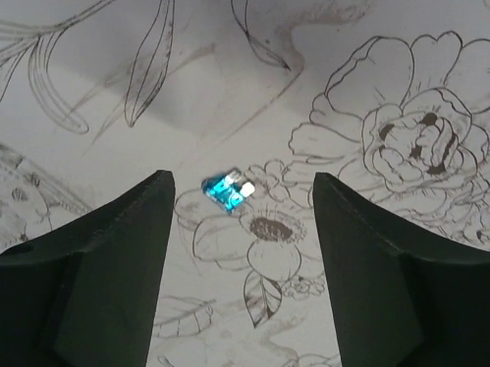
| the blue fuse measured width | 2.0 centimeters |
| the blue fuse depth (from camera) | 18.5 centimeters |
